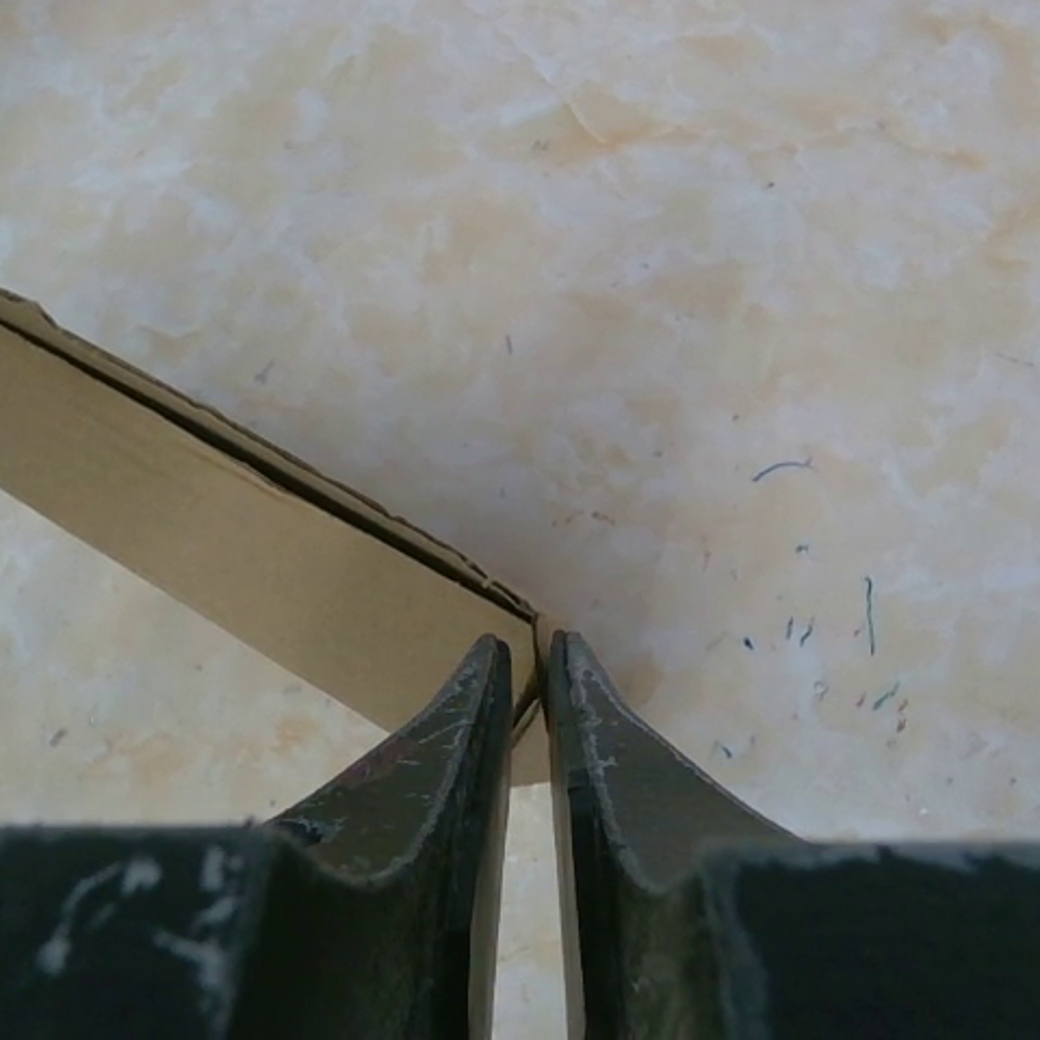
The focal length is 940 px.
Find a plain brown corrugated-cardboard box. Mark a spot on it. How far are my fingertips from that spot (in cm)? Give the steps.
Where the fingertips would meet: pixel (530, 656), depth ≈ 14.9 cm
Plain brown corrugated-cardboard box: pixel (200, 508), depth ≈ 18.4 cm
Ahead = object depth - fingertip depth = 18.4 - 14.9 = 3.5 cm
Right of the fingertips ≈ -6.6 cm
Down from the fingertips ≈ -2.4 cm
Straight-line distance = √(ahead² + right² + down²) = √(3.5² + (-6.6)² + (-2.4)²) = 7.8 cm
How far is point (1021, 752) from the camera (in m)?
0.277
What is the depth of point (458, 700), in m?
0.113
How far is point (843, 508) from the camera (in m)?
0.303
